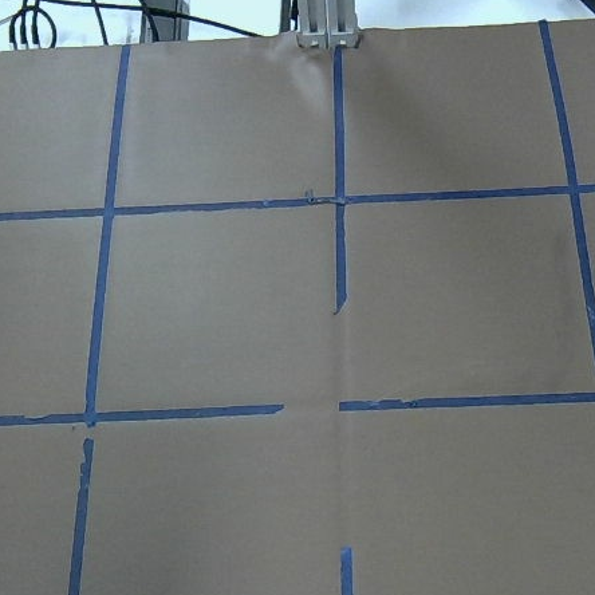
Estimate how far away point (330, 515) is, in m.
0.842
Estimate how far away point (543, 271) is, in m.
0.935
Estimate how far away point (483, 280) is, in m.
0.935
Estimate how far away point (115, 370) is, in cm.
91.3
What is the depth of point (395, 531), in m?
0.833
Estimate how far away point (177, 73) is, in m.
1.068
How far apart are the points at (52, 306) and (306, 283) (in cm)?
25.8
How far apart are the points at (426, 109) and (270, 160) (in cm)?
18.4
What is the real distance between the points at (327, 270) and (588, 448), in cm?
31.1
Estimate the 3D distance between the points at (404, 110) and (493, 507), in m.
0.469
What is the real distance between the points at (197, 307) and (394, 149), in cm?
27.7
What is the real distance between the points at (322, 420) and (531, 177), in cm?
35.2
